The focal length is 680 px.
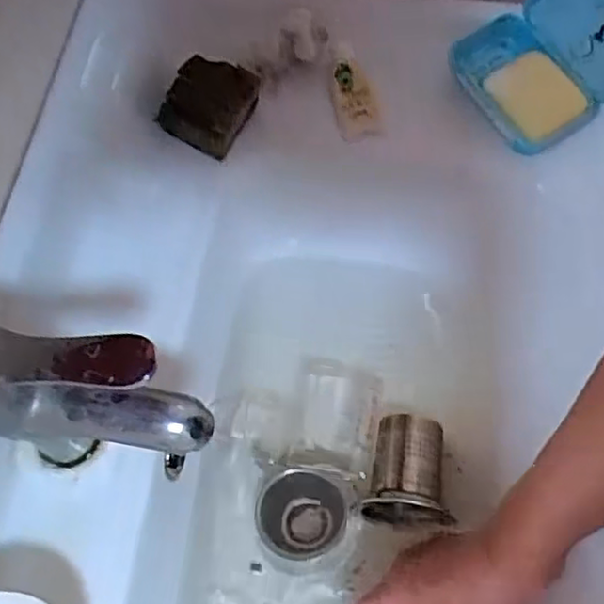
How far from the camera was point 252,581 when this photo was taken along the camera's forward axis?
1.707 feet

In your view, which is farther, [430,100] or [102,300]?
[430,100]

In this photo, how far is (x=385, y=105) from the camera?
1.788 ft

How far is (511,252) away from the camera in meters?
0.559

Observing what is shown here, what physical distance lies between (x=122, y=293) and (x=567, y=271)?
13.74 inches

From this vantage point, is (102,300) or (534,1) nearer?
(102,300)

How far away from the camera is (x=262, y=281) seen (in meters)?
0.585

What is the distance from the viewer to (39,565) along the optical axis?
0.422 meters

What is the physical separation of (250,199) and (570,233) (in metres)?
0.262

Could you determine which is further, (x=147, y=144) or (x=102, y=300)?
(x=147, y=144)

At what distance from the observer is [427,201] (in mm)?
562

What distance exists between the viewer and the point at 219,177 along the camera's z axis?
0.554m

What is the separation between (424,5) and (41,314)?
0.397 m

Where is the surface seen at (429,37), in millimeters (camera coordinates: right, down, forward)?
(109, -226, 571)

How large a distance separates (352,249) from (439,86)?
153 mm

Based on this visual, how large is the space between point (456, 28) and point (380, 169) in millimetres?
140

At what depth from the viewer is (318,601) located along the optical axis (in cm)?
51.1

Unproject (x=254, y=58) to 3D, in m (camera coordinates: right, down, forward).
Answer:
(-0.039, -0.200, 0.554)

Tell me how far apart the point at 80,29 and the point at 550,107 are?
1.234 feet

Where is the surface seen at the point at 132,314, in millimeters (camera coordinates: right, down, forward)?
(-121, 9, 489)

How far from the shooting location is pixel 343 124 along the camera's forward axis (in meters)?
0.550
